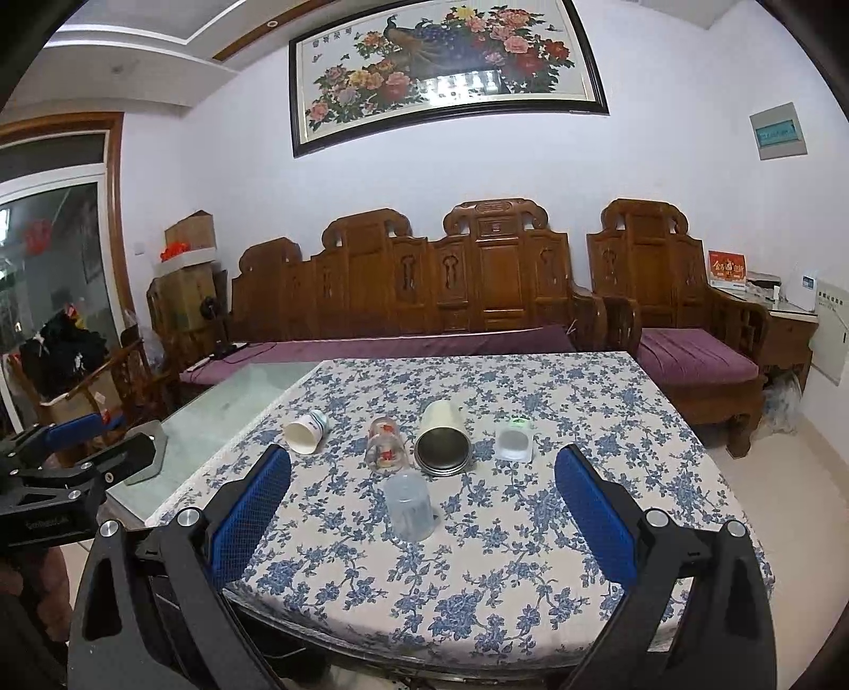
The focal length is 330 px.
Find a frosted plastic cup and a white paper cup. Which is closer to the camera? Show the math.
Frosted plastic cup: at (409, 507), depth: about 36.0 cm
White paper cup: at (304, 431), depth: about 58.5 cm
Depths: 36.0 < 58.5
Closer to the camera: frosted plastic cup
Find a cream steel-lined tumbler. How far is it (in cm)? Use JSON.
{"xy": [442, 438], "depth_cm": 51.8}
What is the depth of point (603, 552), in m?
0.070
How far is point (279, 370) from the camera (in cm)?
108.0
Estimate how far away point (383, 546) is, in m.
0.380
